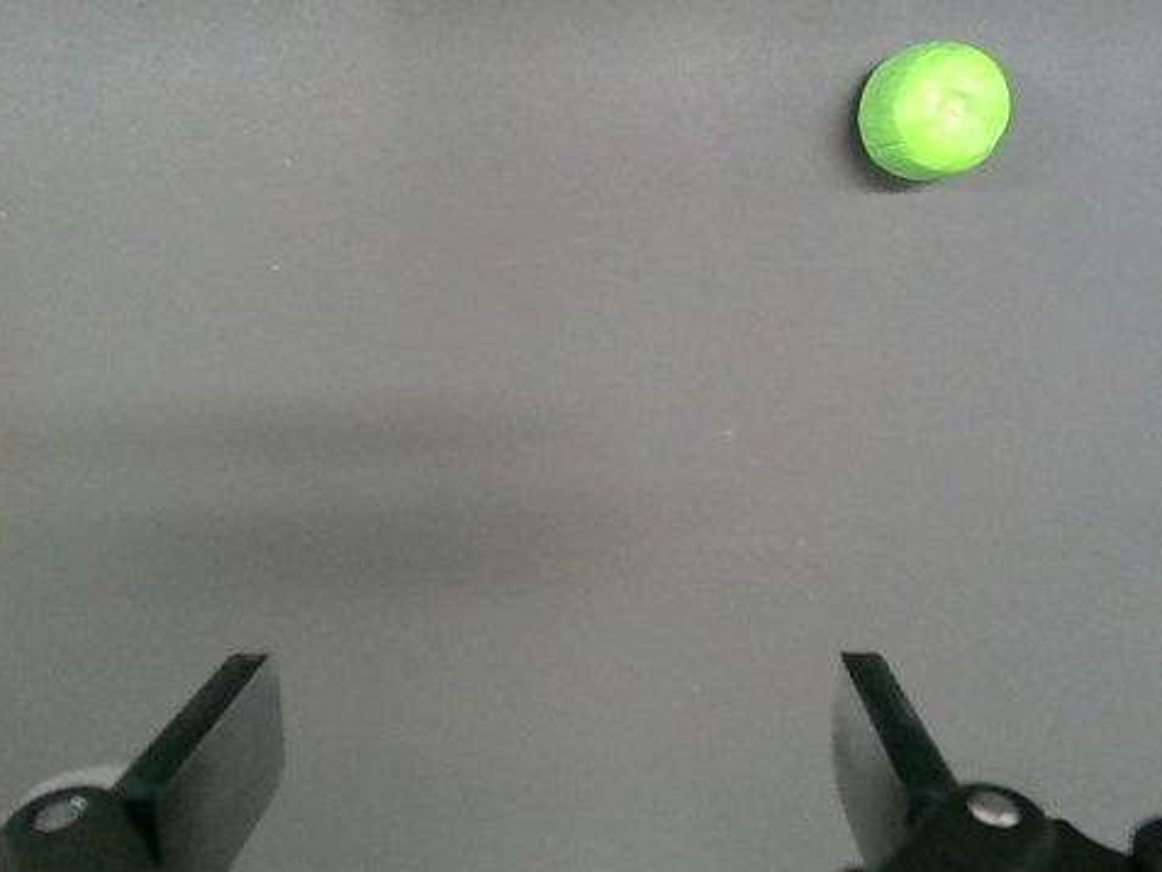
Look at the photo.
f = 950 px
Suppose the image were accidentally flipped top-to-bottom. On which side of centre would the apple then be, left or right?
right
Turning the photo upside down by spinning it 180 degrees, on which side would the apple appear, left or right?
left
